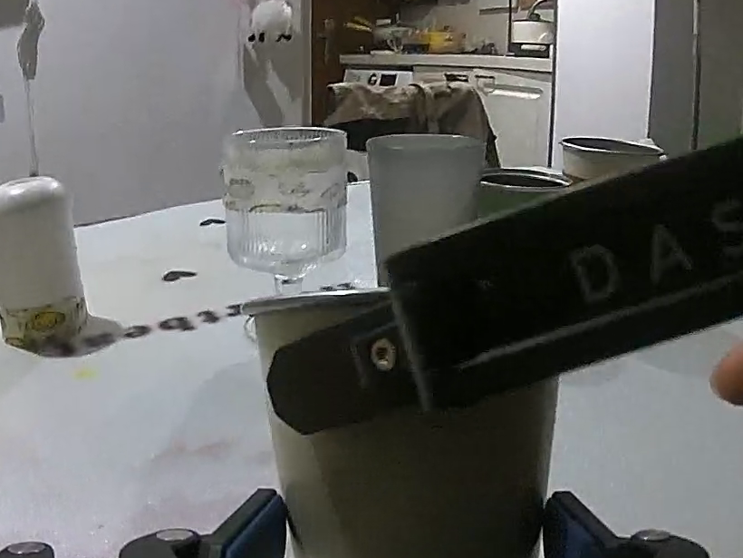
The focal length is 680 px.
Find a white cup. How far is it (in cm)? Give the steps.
Pixel: (424, 178)
Edge pixels: (372, 210), (475, 201)
Size in the image = √((475 − 372)² + (210 − 201)²) = 103 px
Physical size ≈ 6.4 cm
Distance from the camera = focal length × physical size / size in the image = 680 × 6.4 / 103 = 42.3 cm
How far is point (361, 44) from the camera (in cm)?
333.1
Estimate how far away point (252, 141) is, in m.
0.358
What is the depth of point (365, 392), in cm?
10.6
